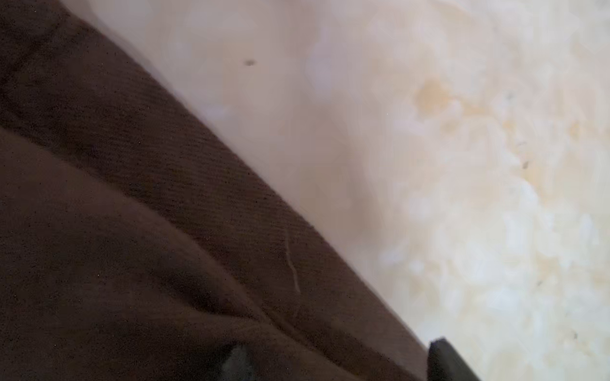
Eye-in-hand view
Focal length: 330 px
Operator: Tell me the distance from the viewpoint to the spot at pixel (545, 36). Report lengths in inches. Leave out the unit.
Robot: 6.7
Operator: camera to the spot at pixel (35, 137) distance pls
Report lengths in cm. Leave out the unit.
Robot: 8.6
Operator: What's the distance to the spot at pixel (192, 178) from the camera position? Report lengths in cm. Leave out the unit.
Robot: 9.8
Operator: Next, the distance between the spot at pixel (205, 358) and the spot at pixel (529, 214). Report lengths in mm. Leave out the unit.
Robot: 163
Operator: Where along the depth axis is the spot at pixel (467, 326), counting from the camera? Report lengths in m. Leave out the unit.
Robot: 0.144
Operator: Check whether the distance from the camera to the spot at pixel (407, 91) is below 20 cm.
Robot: yep
